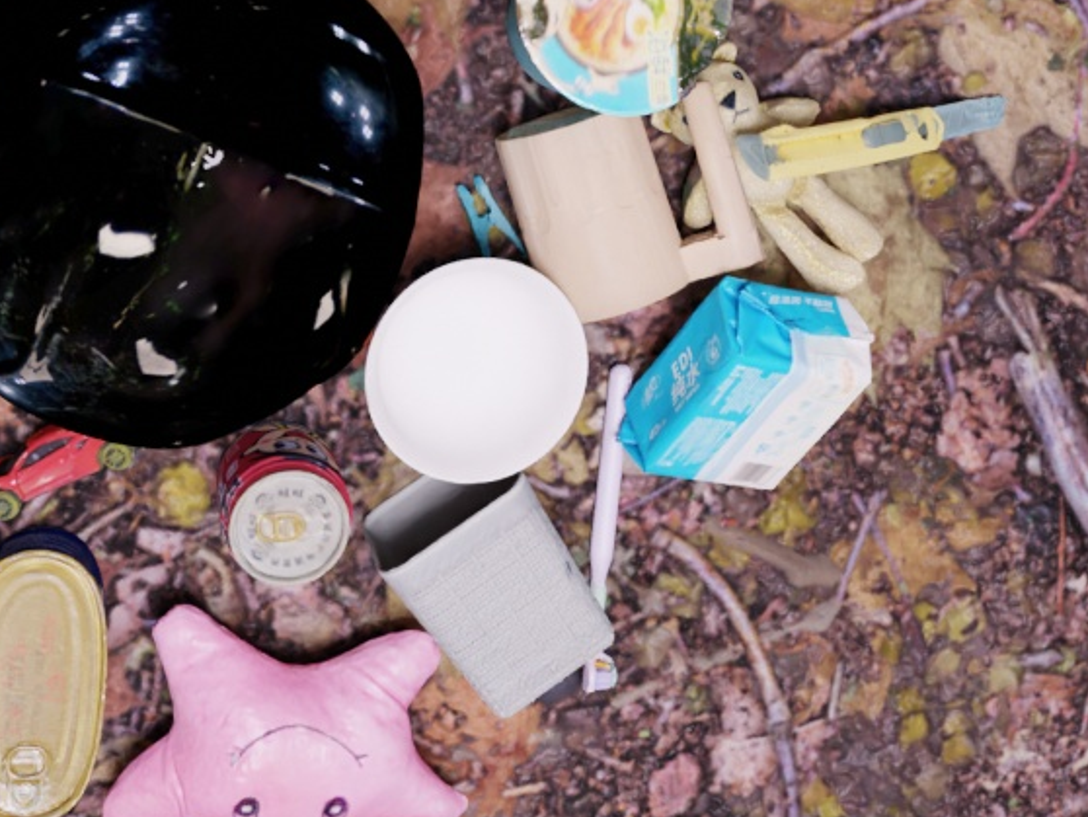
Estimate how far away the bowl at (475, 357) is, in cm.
94.2
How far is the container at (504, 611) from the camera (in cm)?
97.5
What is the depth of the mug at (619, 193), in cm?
96.0
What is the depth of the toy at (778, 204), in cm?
99.5
